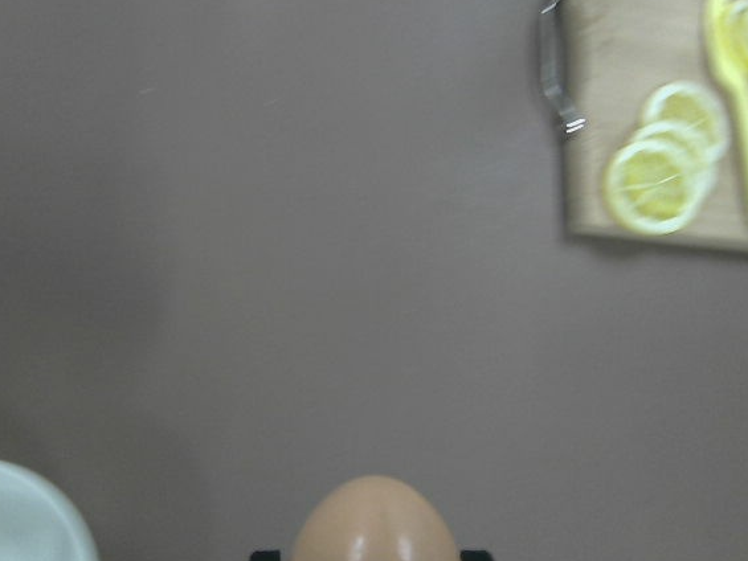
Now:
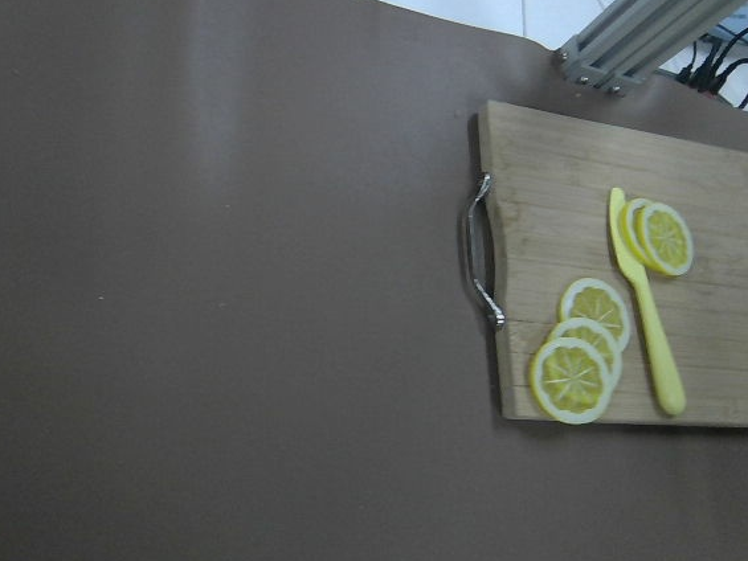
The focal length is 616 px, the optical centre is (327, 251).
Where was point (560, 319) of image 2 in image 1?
[644, 123]
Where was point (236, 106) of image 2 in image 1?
out of view
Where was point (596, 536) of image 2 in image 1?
[673, 358]
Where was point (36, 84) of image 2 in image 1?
out of view
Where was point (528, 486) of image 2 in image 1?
[598, 300]
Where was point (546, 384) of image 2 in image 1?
[621, 190]
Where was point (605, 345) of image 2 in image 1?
[694, 154]
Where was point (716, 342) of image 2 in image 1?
out of view
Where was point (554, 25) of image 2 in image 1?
out of view
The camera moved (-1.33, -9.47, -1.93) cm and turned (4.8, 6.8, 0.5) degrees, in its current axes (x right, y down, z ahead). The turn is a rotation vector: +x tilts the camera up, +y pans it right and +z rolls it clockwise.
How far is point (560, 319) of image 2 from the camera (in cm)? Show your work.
Match in image 1: (644, 123)
Lens distortion: small
Without the rotation = (644, 123) rotated by (-4.8, -6.8, -0.5) degrees = (552, 179)
Parallax in y = 179 - 319 = -140 px
Pixels from centre = 179 - 251 = -72 px
Depth = (focal length × move down - pixels from centre × move ahead) / parallax = (616 × (-9.47) - (-72) × (-1.93)) / (-140) = (-5833.52 - 138.96) / (-140) = -5972.48 / (-140) = 42.7 cm
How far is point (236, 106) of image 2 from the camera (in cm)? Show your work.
Match in image 1: out of view, so can't triangulate
Depth ≈ 42.6 cm
